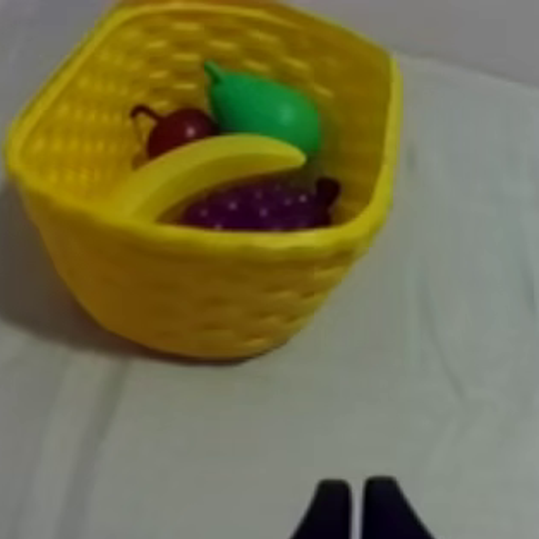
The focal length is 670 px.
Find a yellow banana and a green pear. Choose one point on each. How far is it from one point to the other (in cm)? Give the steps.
Yellow banana: at (196, 170), depth: about 37.9 cm
Green pear: at (261, 107), depth: about 40.4 cm
Gap across the image: about 5.9 cm
Depth gap = 40.4 - 37.9 = 2.5 cm
Straight-line distance = sqrt(gap across the image^2 + depth gap^2) = sqrt(5.9^2 + 2.5^2) = 6.4 cm
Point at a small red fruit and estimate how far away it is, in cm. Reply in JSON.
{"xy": [179, 127], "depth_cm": 42.0}
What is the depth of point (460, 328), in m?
0.414
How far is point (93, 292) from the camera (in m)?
0.329
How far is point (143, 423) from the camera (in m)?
0.342
